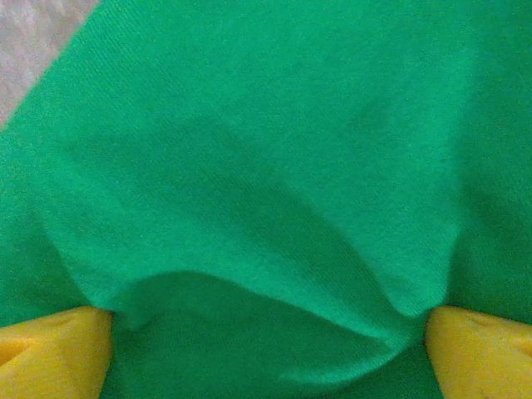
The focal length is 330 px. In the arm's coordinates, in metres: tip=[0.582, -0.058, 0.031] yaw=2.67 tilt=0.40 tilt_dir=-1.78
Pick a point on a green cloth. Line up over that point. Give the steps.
Green cloth: at (268, 180)
Where the gripper would land: (270, 319)
Offset right in the picture ≈ 0.000 m
Offset up in the picture ≈ 0.039 m
Picture right, in the arm's axes = (cos(yaw), sin(yaw)) = (cos(2.67), sin(2.67)) = (-0.891, 0.454)
Picture up, in the arm's axes = (-sin(yaw), cos(yaw)) = (-0.454, -0.891)
Move = offset right × picture right + offset up × picture up = 0.000 × (-0.891, 0.454) + 0.039 × (-0.454, -0.891) = (-0.018, -0.035) m
New position = tip + move = (0.582, -0.058) + (-0.018, -0.035) = (0.564, -0.093) m
Distance to move = √((-0.018)² + (-0.035)²) = 0.039 m
Already lined up (within 0.02 m)? 0.039 ≥ 0.02, so no
